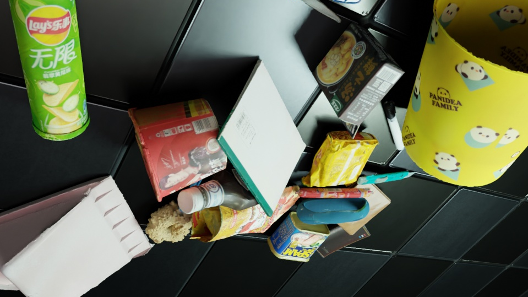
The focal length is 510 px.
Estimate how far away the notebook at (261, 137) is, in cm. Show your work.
Opposite edges: (258, 60), (270, 215)
Real span: about 23.8 cm
Span in pixels = sqrt((270 - 258)^2 + (215 - 60)^2) = 155 px
Distance = focal length * real span / span in pixels = 510 * 23.8 / 155 = 78.3 cm
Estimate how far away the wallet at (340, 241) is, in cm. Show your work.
Opposite edges: (317, 251), (366, 228)
Real span: about 12.1 cm
Span in pixels = sqrt((366 - 317)^2 + (251 - 228)^2) = 54 px
Distance = focal length * real span / span in pixels = 510 * 12.1 / 54 = 114.3 cm
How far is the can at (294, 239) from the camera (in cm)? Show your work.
Opposite edges: (267, 240), (329, 231)
Real span: about 12.8 cm
Span in pixels = sqrt((329 - 267)^2 + (240 - 231)^2) = 63 px
Distance = focal length * real span / span in pixels = 510 * 12.8 / 63 = 103.6 cm
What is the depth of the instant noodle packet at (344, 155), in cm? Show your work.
Opposite edges: (302, 184), (377, 140)
Real span: about 15.7 cm
Span in pixels = sqrt((377 - 302)^2 + (184 - 140)^2) = 87 px
Distance = focal length * real span / span in pixels = 510 * 15.7 / 87 = 92.0 cm
